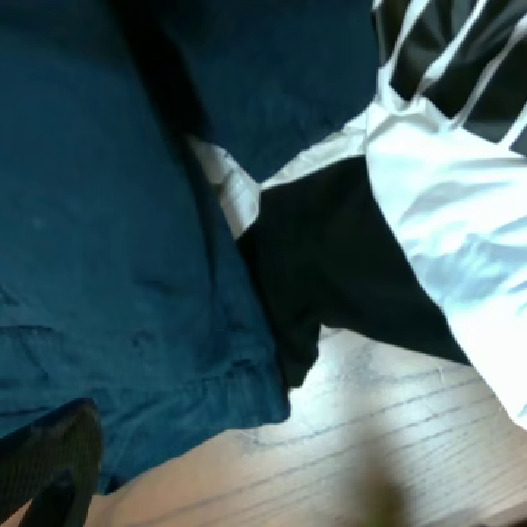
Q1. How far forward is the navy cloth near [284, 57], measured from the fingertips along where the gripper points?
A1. 5.9 inches.

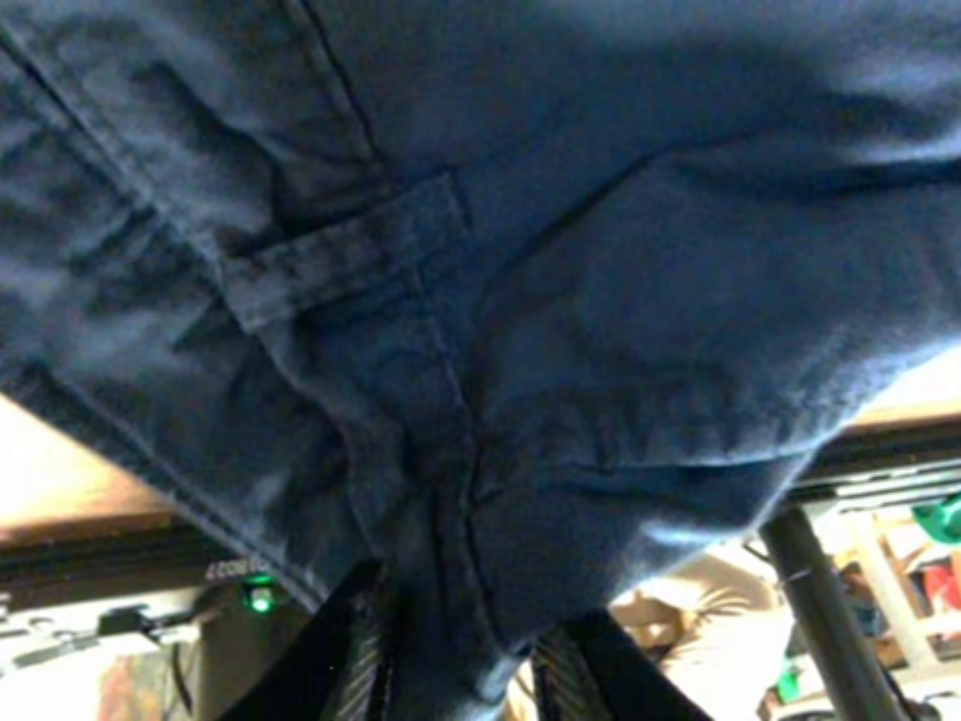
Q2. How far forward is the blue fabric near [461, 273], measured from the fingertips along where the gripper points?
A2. 2.8 inches.

